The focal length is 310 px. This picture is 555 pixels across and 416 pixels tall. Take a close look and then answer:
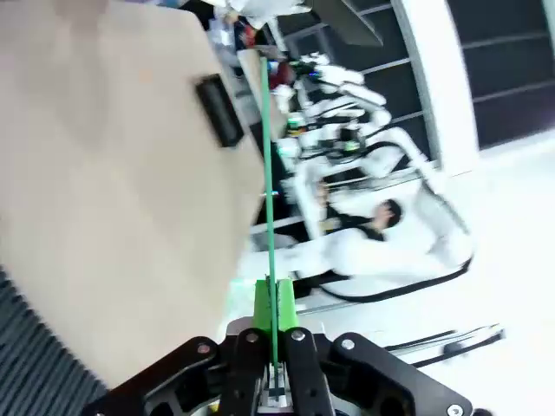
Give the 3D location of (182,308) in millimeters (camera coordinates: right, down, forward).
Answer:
(-138, 141, 431)

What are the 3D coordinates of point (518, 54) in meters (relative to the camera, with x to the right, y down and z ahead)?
(3.952, -2.602, 3.566)

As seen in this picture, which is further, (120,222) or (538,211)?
(538,211)

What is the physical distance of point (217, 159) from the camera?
69.0cm

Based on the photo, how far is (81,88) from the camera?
0.328 meters

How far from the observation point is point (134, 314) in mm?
338

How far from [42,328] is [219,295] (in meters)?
0.367

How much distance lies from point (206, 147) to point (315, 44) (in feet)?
14.071

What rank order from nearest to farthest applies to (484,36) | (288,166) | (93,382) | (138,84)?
(93,382) → (138,84) → (288,166) → (484,36)

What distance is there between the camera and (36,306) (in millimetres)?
213

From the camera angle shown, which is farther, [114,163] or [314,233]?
[314,233]

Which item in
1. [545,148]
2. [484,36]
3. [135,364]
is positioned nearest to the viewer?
[135,364]

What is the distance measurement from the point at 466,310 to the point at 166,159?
3.318 m

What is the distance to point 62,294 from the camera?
0.246 m

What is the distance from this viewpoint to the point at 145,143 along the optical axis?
1.464ft

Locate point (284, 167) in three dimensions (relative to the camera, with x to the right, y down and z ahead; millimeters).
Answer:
(41, -275, 1911)

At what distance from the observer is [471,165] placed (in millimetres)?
4489

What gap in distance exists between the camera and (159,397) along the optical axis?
0.081m

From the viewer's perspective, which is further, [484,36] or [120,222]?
[484,36]

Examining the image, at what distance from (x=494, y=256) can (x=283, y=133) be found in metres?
2.923

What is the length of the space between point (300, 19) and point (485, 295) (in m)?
4.464

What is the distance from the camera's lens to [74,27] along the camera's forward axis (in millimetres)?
318

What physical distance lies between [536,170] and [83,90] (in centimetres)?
557.9
